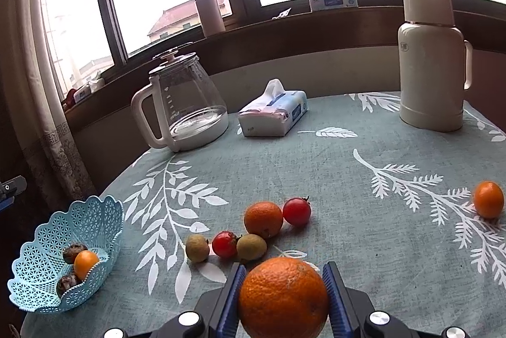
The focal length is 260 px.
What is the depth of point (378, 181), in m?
0.30
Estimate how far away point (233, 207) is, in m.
0.32
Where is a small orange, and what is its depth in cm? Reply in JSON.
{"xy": [488, 196], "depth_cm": 20.5}
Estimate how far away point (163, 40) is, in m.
0.73
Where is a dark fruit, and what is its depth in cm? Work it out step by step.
Location: (297, 211)
Edge pixels: (282, 211), (311, 211)
Apparent size = 311 - 282 = 29 px
Physical size: about 2.9 cm
Distance = focal length * physical size / apparent size = 260 * 2.9 / 29 = 26.0 cm
